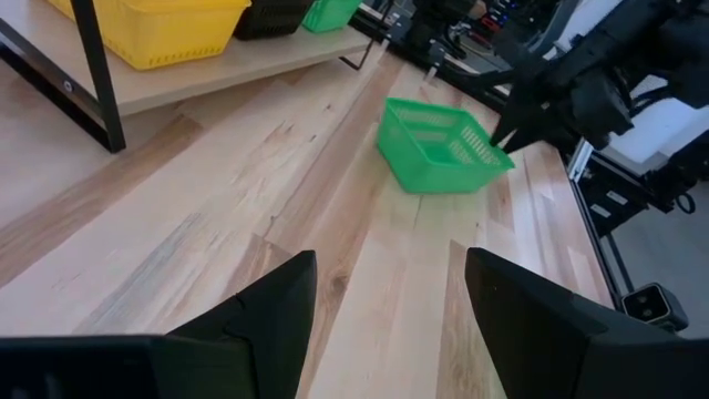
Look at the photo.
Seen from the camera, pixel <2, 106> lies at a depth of 25.8 centimetres.
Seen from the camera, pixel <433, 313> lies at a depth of 30.6 centimetres.
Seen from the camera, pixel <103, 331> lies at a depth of 19.5 centimetres.
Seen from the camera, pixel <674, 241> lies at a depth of 316.7 centimetres.
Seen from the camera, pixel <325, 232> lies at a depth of 31.4 centimetres.
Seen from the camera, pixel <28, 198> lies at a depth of 22.4 centimetres.
